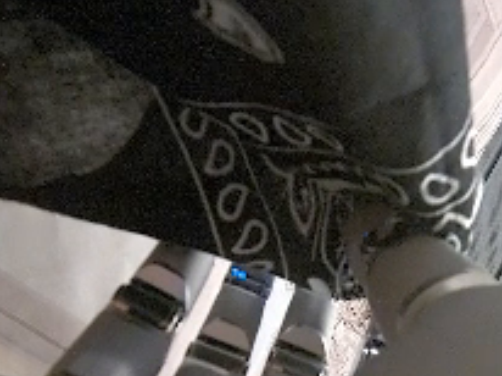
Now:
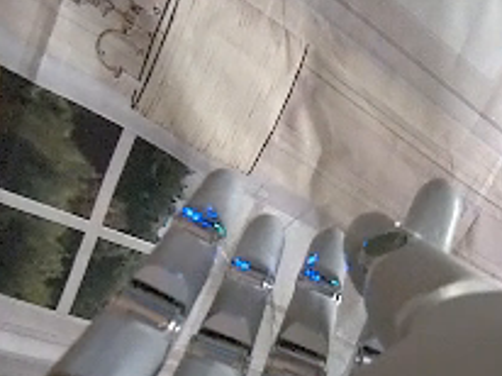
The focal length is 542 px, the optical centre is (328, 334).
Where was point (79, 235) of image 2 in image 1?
out of view
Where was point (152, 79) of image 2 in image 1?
out of view
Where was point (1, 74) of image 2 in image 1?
out of view
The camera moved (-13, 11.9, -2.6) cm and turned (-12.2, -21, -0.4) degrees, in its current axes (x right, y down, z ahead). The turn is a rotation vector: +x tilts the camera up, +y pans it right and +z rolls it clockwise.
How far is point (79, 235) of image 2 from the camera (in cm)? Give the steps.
Same point in image 1: out of view, so can't triangulate
Estimated depth ≈ 47.0 cm
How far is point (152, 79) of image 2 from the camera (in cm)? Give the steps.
Same point in image 1: out of view, so can't triangulate
Estimated depth ≈ 42.5 cm
